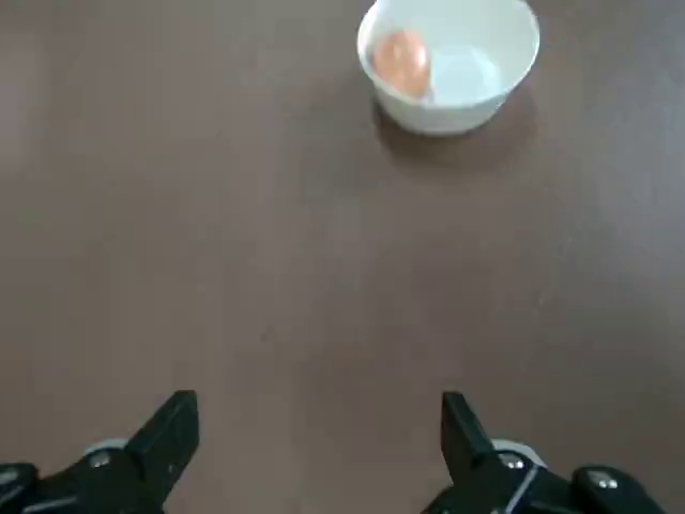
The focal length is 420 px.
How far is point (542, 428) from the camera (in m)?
0.239
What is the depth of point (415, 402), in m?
0.251
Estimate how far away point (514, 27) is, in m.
0.300
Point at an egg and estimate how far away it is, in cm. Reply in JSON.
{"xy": [401, 62], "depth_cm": 29.9}
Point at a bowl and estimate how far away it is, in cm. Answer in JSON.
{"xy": [461, 76], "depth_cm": 32.5}
